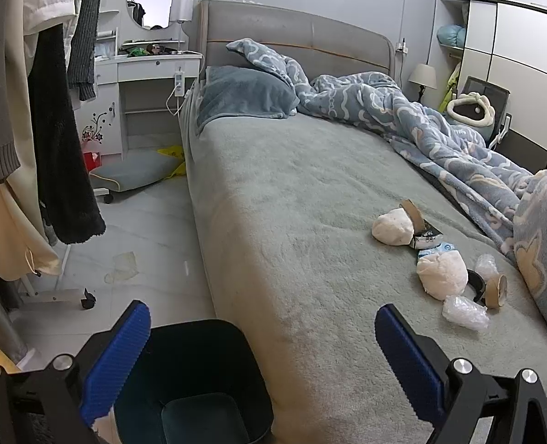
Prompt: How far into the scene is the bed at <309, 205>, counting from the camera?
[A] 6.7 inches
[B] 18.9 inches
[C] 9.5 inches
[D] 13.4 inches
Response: B

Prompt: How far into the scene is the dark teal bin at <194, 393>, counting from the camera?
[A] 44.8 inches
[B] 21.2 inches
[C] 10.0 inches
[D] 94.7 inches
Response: B

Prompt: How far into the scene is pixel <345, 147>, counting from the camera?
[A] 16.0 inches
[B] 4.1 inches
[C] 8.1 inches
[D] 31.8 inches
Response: D

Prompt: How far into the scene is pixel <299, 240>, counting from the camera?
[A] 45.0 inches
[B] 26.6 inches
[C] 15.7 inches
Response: C

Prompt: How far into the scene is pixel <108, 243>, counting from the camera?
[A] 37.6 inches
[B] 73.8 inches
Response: A

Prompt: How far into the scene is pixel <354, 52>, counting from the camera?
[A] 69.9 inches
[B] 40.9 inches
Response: A

